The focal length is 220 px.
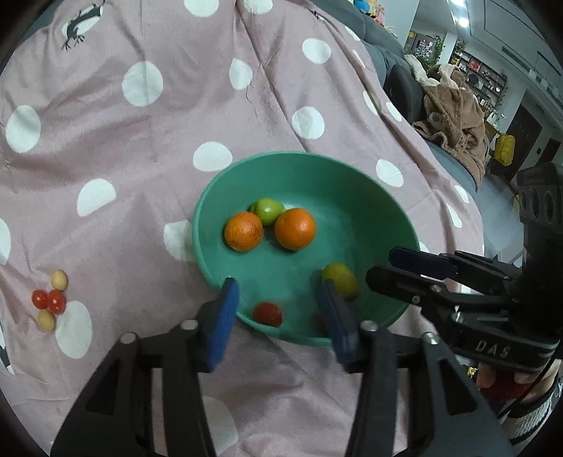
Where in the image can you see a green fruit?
(267, 210)

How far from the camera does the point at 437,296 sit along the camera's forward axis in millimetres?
88

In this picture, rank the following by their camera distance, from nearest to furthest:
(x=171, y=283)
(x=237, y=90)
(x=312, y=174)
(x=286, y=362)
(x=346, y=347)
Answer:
(x=346, y=347) < (x=286, y=362) < (x=171, y=283) < (x=312, y=174) < (x=237, y=90)

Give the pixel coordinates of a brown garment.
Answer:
[454,123]

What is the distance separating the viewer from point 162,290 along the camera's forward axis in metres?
0.180

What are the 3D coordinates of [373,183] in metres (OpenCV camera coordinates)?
(0.106, -0.054, 0.229)

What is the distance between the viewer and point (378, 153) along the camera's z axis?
40.4 cm

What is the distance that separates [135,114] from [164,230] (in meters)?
0.197

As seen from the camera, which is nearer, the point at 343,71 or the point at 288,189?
the point at 288,189

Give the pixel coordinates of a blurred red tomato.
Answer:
[268, 314]

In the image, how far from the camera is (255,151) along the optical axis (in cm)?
36.6

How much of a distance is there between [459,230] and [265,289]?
1.365 feet

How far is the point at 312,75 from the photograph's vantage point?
36.5 cm

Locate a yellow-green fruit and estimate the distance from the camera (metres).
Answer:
(340, 280), 0.197 metres

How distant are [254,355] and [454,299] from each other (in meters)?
0.139

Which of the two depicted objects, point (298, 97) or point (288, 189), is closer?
point (288, 189)

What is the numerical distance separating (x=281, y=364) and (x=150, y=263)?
6.27 inches

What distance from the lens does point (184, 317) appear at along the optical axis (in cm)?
16.7

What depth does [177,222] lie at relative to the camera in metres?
0.218

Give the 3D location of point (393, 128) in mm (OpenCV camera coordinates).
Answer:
(262, -237, 417)

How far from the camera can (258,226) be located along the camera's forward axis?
0.222 meters

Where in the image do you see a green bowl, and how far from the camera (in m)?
(373, 197), 0.235 m
